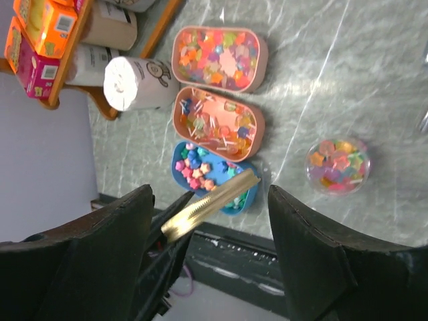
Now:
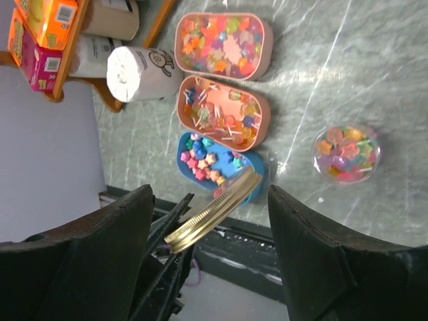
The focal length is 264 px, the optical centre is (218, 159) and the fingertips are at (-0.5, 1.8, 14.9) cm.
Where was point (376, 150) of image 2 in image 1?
[366, 162]
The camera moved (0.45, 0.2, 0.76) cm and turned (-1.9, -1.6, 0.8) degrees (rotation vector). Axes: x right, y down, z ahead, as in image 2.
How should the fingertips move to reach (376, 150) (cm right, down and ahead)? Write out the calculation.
Same point in image 1: (366, 162)
Lens distortion: small
Without the rotation = (366, 162) rotated by (1.9, 1.6, -0.8) degrees = (376, 151)
Shift in y = 151 - 150 = 1 px, too small to triangulate
Estimated depth ≈ 32.6 cm
Right of the camera = (x - centre x) · depth / focal length = (376 - 218) · 32.6 / 264 = 19.5 cm
Down from the camera = (y - centre y) · depth / focal length = (150 - 159) · 32.6 / 264 = -1.1 cm
From the fingertips = (right, down, depth) - fingertips = (19.5, -1.1, 32.6) - (-0.5, 1.8, 14.9) = (20.0, -2.9, 17.7) cm
If I closed now, would that point be between the fingertips? no
